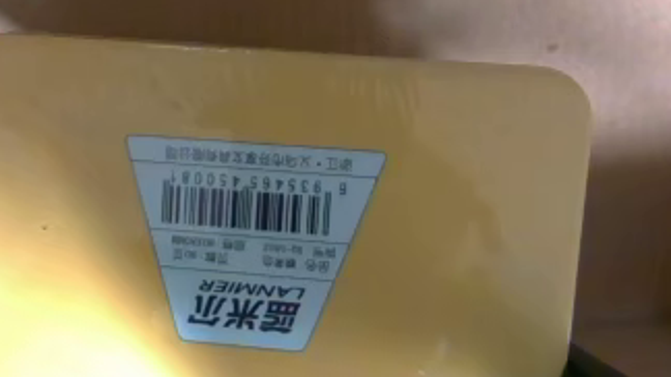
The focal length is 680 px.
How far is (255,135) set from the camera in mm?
79

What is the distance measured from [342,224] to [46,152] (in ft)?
0.12

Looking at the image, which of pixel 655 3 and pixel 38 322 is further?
pixel 655 3

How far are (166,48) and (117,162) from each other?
0.049 ft

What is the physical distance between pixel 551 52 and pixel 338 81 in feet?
0.28

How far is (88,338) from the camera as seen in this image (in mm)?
82

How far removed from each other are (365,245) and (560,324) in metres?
0.03

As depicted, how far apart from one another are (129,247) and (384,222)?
0.03 meters

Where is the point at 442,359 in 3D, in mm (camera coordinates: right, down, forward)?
(12, 20, 85)

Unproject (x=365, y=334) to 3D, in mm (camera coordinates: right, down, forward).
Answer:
(3, 17, 84)

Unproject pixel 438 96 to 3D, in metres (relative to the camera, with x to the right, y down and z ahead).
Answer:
(0.012, -0.011, 0.081)

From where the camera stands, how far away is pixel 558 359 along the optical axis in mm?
87

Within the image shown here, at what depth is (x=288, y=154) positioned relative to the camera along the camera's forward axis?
0.262 ft

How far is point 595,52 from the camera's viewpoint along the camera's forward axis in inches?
5.97

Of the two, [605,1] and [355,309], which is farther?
[605,1]

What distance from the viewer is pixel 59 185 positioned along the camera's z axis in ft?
0.26

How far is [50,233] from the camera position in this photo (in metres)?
0.08

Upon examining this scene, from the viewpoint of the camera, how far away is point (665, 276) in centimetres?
17.6

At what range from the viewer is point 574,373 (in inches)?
3.51

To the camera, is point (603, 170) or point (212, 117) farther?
point (603, 170)
